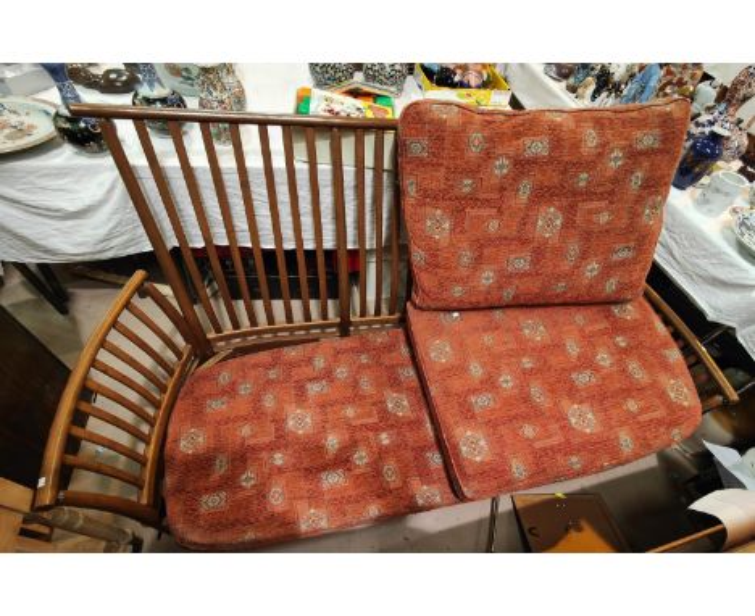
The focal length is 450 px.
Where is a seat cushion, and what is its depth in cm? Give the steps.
Pixel: (550, 392)
Opposite edges: (428, 392), (692, 389)
Size in pixels = √((692 - 428)² + (392 - 389)²) = 264 px
Real size ≈ 50.4 cm
Depth = focal length × real size / size in pixels = 450 × 50.4 / 264 = 85.9 cm
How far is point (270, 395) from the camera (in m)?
0.873
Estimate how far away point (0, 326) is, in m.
0.986
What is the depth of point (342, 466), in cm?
80.5
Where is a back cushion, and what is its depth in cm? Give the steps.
Pixel: (534, 200)
Opposite edges: (408, 220), (670, 181)
Size in pixels = √((670 - 408)² + (220 - 181)²) = 265 px
Real size ≈ 48.7 cm
Depth = focal length × real size / size in pixels = 450 × 48.7 / 265 = 82.7 cm
